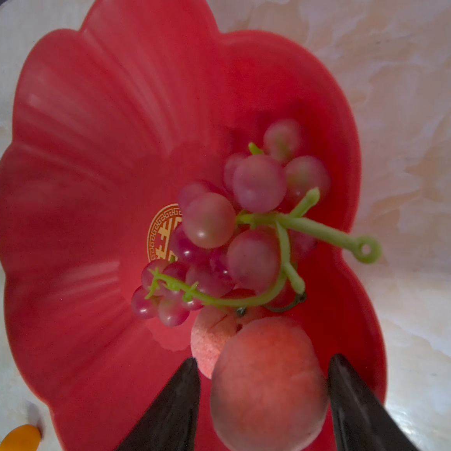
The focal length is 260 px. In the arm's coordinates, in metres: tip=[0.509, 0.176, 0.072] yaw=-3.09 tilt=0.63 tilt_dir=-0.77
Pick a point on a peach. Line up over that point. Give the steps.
Peach: at (270, 391)
Going straight down, the gripper lands at: (261, 370)
Offset right in the picture: about 0.008 m
Offset up in the picture: about 0.002 m
Picture right, in the arm's axes = (cos(yaw), sin(yaw)) = (cos(-3.09), sin(-3.09)) = (-0.999, -0.052)
Picture up, in the arm's axes = (-sin(yaw), cos(yaw)) = (0.052, -0.999)
Move = offset right * picture right + offset up * picture up = 0.008 * (-0.999, -0.052) + 0.002 * (0.052, -0.999) = (-0.008, -0.002) m
New position = tip + move = (0.509, 0.176) + (-0.008, -0.002) = (0.501, 0.174) m
Distance to move = sqrt((-0.008)^2 + (-0.002)^2) = 0.008 m
Lined up already (within 0.02 m)? 0.008 < 0.02, so yes
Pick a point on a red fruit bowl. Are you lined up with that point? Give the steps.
Red fruit bowl: at (146, 94)
Going straight down, the gripper lands at: (261, 370)
Offset right in the picture: about -0.083 m
Offset up in the picture: about 0.116 m
Picture right, in the arm's axes = (cos(yaw), sin(yaw)) = (cos(-3.09), sin(-3.09)) = (-0.999, -0.052)
Picture up, in the arm's axes = (-sin(yaw), cos(yaw)) = (0.052, -0.999)
Move = offset right * picture right + offset up * picture up = -0.083 * (-0.999, -0.052) + 0.116 * (0.052, -0.999) = (0.089, -0.112) m
New position = tip + move = (0.509, 0.176) + (0.089, -0.112) = (0.598, 0.064) m
Distance to move = sqrt(0.089^2 + (-0.112)^2) = 0.143 m
Lined up (within 0.02 m)? 0.143 >= 0.02, so no
